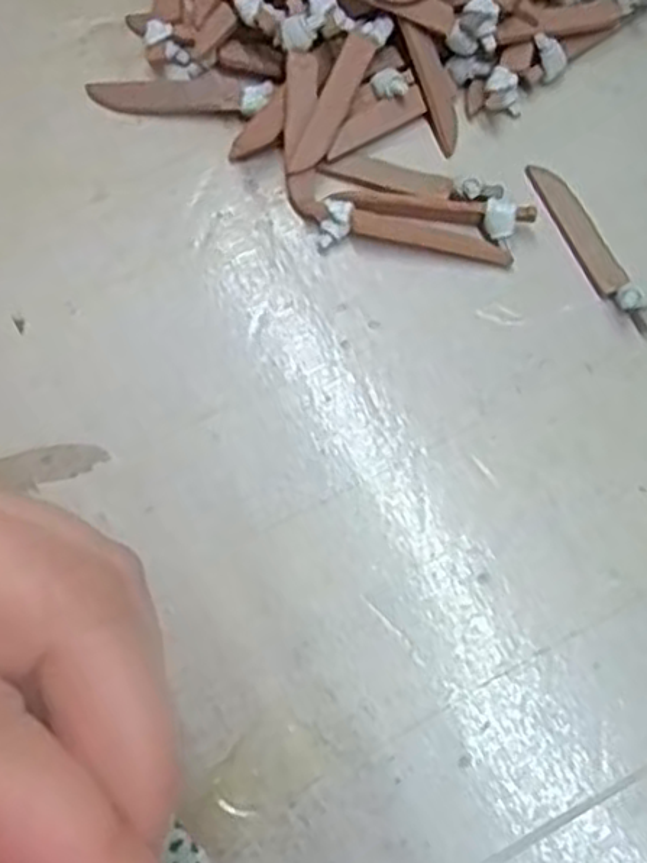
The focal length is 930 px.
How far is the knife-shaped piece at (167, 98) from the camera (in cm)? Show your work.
Opposite edges: (86, 93), (270, 96)
Real span ≈ 5.3 cm
Apparent span = √((270 - 86)² + (96 - 93)²) = 184 px
Depth = focal length × real span / apparent span = 930 × 5.3 / 184 = 26.8 cm
